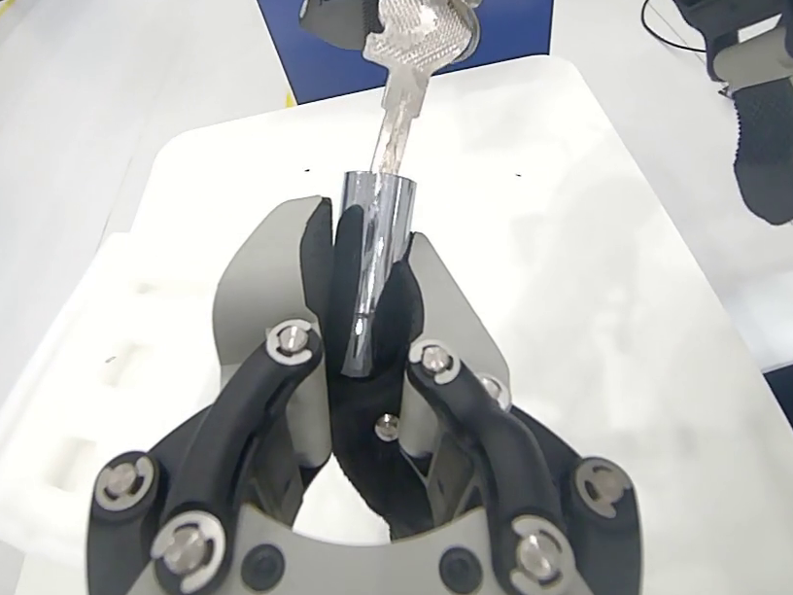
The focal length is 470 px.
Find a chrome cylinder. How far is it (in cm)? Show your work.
Pixel: (385, 195)
Endpoints: (357, 377), (381, 173)
Size in the image = √((381 - 357)² + (377 - 173)²) = 205 px
Physical size ≈ 4.8 cm
Depth = focal length · physical size / size in the image = 470 · 4.8 / 205 = 11.0 cm
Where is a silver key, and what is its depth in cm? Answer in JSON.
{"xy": [428, 7], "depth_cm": 11.9}
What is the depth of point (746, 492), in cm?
29.3
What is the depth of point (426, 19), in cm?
11.9
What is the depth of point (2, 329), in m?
1.37
